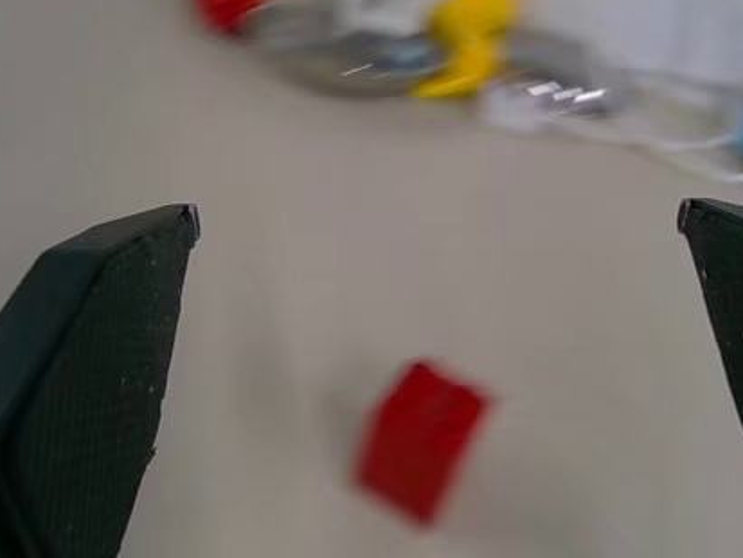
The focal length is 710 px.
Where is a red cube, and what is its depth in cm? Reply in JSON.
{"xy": [421, 440], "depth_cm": 21.5}
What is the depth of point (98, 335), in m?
0.07
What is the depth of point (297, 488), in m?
0.23
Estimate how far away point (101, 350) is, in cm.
7.0
